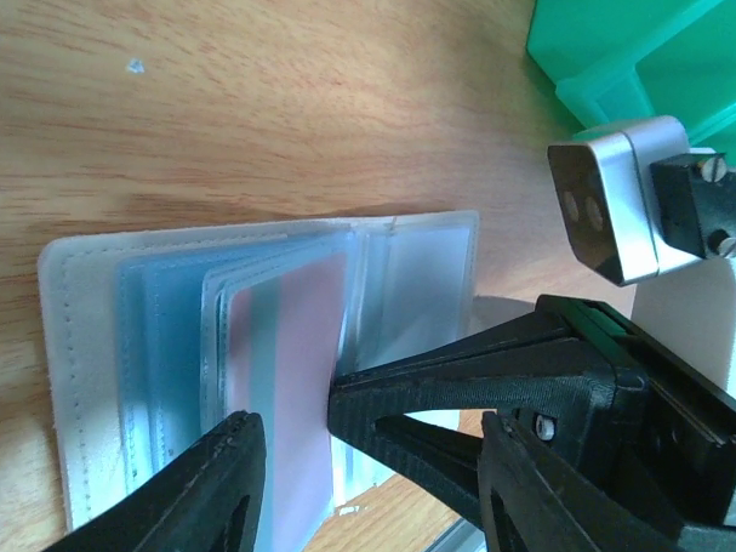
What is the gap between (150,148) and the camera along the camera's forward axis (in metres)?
0.100

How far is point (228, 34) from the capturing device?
10.8 centimetres

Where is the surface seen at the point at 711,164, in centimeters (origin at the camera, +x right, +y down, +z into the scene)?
(7.7, -2.5, 10.5)

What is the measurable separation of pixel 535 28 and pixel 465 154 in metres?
0.073

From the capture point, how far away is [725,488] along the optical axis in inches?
3.87

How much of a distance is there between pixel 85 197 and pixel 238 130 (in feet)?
0.125

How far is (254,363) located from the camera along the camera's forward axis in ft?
0.382

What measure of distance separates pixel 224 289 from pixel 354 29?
85 millimetres

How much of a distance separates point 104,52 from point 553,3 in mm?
191

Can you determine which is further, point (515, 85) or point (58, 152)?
point (515, 85)

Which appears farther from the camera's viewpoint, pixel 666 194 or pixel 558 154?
pixel 558 154

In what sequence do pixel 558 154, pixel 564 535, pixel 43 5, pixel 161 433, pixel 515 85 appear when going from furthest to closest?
pixel 515 85 > pixel 558 154 > pixel 161 433 > pixel 43 5 > pixel 564 535

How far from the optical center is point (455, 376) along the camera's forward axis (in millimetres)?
134

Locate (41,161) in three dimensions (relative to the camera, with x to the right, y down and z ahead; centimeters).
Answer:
(-6.0, -2.1, 8.6)

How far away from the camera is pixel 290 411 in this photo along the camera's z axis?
132 mm

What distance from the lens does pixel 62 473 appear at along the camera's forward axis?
0.321 ft

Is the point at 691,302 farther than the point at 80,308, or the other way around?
the point at 691,302

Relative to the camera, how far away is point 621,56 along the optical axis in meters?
0.180

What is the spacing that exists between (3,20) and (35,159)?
0.074ft

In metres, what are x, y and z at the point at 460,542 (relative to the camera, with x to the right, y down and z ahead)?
(0.055, 0.159, 0.282)

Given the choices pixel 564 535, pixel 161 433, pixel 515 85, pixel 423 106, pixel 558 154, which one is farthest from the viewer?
pixel 515 85

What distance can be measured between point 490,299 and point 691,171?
13.3 centimetres

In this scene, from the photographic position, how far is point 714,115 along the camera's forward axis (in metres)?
0.247
